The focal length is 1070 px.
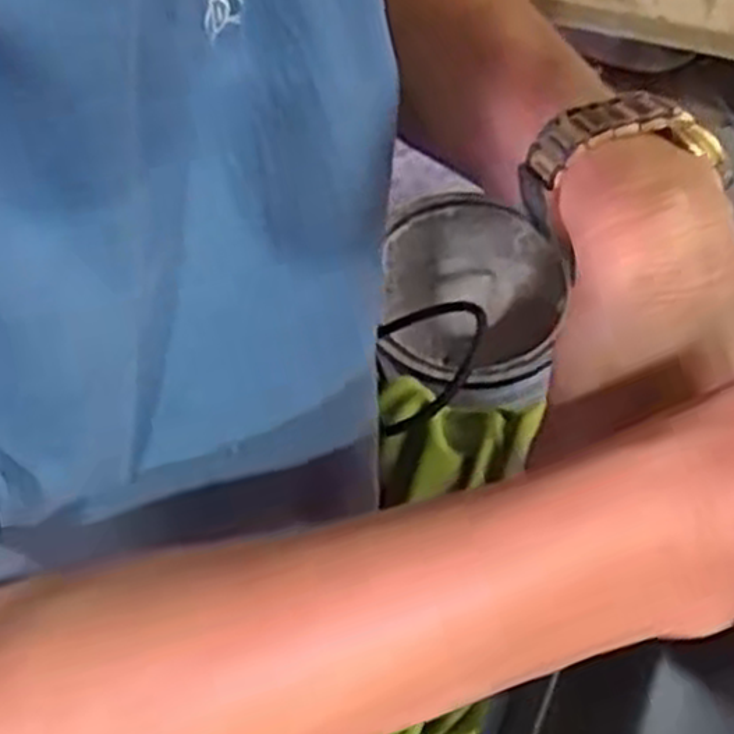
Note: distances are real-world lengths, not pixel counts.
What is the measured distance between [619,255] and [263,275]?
12.4 cm

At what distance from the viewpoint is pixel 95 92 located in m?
0.254

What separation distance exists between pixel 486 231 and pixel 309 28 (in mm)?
558

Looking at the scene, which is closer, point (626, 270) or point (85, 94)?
point (85, 94)

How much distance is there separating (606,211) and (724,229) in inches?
1.44

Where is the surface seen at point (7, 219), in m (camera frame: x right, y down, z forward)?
(-0.080, -0.033, 0.253)

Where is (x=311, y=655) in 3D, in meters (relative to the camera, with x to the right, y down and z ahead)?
(-0.012, 0.065, 0.245)

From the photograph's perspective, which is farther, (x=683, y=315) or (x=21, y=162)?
(x=683, y=315)

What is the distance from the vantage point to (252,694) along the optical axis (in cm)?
24.6

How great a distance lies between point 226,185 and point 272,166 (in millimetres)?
16

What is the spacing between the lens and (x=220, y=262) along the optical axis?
1.160 ft

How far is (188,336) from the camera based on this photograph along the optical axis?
0.359m

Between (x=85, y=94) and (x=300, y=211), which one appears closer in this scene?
(x=85, y=94)

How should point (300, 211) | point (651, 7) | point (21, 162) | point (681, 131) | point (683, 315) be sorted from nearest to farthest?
point (21, 162) → point (683, 315) → point (681, 131) → point (300, 211) → point (651, 7)

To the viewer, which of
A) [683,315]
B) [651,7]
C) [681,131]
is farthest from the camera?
[651,7]

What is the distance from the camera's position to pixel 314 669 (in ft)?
0.801

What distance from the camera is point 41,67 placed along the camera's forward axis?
242mm

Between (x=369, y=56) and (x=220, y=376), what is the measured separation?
0.383 ft

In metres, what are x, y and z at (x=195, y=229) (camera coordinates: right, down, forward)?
(-0.053, -0.043, 0.347)

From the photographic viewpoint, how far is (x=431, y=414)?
52.2cm

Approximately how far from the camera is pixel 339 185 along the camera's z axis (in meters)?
0.356

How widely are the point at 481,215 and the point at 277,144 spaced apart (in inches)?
21.78

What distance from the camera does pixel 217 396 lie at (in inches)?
14.53
